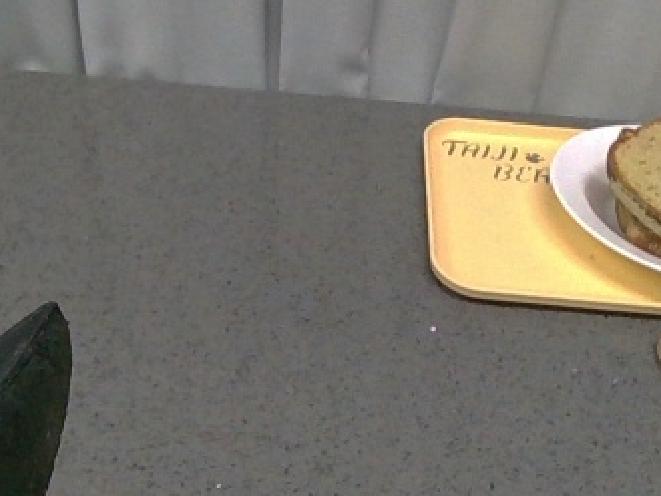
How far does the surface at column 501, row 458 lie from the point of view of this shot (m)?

0.427 m

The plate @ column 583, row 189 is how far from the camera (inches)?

23.8 in

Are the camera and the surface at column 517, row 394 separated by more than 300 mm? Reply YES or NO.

YES

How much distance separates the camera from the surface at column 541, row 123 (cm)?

73.5 cm

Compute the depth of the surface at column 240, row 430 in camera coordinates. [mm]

434 mm

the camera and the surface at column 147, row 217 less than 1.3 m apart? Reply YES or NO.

YES

